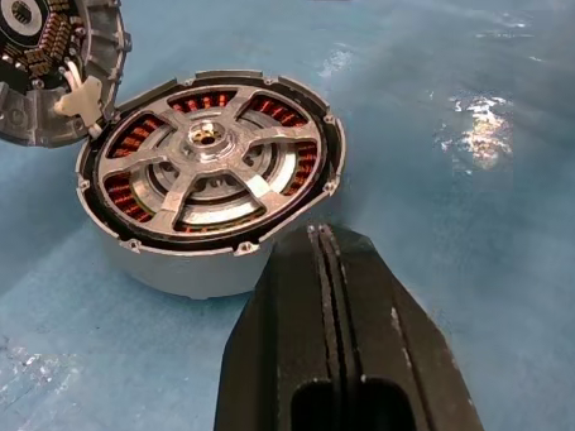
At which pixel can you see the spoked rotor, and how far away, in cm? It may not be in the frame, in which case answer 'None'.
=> x=204, y=166, 16.3cm
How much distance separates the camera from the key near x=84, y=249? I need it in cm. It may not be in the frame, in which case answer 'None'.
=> None
